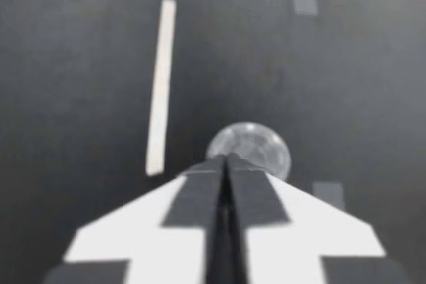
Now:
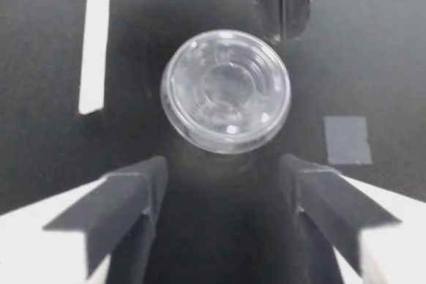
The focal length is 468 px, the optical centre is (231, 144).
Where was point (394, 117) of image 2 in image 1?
[361, 184]
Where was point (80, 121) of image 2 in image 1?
[147, 179]
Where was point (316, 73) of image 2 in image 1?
[307, 152]
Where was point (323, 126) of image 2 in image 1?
[312, 188]
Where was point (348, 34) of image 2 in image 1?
[329, 126]
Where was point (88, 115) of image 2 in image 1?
[153, 176]
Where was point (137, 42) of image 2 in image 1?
[186, 128]
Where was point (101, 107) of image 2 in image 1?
[161, 171]
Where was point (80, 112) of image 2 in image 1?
[147, 174]
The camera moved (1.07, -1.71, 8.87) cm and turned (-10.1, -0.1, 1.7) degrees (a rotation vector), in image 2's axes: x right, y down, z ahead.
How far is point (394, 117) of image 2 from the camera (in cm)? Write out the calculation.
Match in image 1: (361, 184)
Lens distortion: small
With the camera's turn undone = (361, 184) rotated by (10.1, 0.1, -1.7) degrees = (362, 97)
Disparity in x = 362 - 394 = -32 px
Pixels from centre = 362 - 231 = 131 px
Depth = (focal length * move right - pixels from centre * move ahead) / disparity = (468 * 1.07 - 131 * 8.87) / (-32) = (500.76 - 1161.97) / (-32) = -661.21 / (-32) = 20.7 cm
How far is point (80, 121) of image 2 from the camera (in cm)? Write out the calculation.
Match in image 1: (147, 179)
Lens distortion: small
With the camera's turn undone = (147, 179) rotated by (10.1, 0.1, -1.7) degrees = (148, 99)
Disparity in x = 148 - 80 = 68 px
Pixels from centre = 148 - 231 = -83 px
Depth = (focal length * move right - pixels from centre * move ahead) / disparity = (468 * 1.07 - (-83) * 8.87) / 68 = (500.76 - (-736.21)) / 68 = 1236.97 / 68 = 18.2 cm
